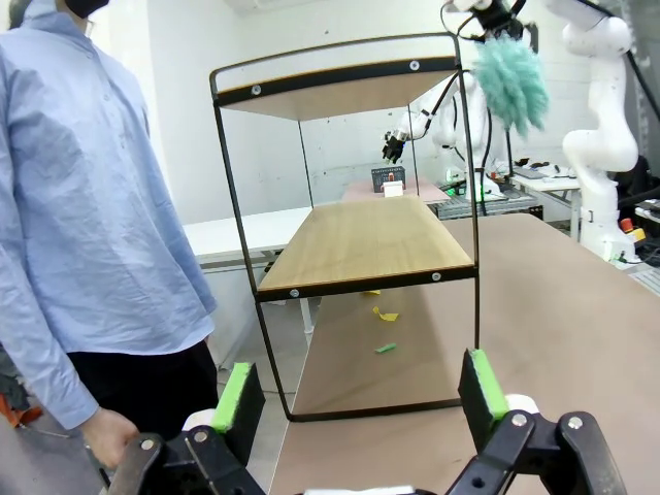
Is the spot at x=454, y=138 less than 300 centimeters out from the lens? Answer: Yes.
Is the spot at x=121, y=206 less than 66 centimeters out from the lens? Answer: Yes.
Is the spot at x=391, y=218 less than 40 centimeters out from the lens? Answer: No.
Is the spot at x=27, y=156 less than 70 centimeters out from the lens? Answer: Yes.
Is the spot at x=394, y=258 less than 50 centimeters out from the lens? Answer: Yes.
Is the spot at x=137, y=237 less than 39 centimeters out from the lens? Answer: No.
